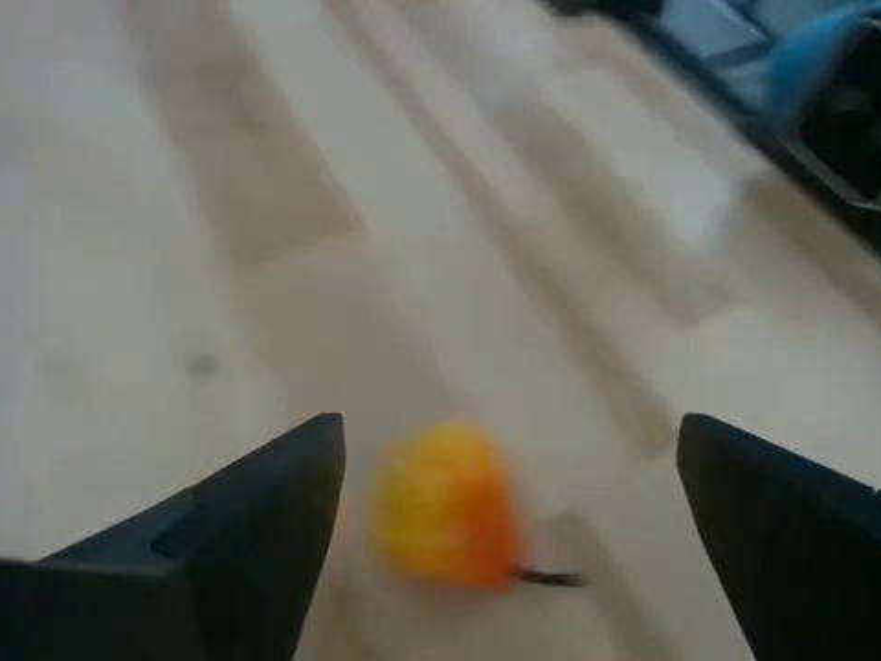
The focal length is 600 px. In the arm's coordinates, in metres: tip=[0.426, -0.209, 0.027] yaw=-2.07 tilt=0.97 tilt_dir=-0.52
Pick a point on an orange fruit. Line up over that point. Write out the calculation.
Orange fruit: pixel (441, 505)
Spot straight below the gripper: (508, 504)
Gap right in the picture ≈ -0.015 m
Gap up in the picture ≈ -0.009 m
Picture right, in the arm's axes = (cos(yaw), sin(yaw)) = (cos(-2.07), sin(-2.07)) = (-0.479, -0.878)
Picture up, in the arm's axes = (-sin(yaw), cos(yaw)) = (0.878, -0.479)
Move = gap right · picture right + gap up · picture up = -0.015 · (-0.479, -0.878) + (-0.009) · (0.878, -0.479) = (-0.001, 0.017) m
Goal = tip + move = (0.426, -0.209) + (-0.001, 0.017) = (0.425, -0.192) m
Distance to move = √((-0.001)² + 0.017²) = 0.017 m
Already lined up (within 0.02 m)? 0.017 < 0.02, so yes
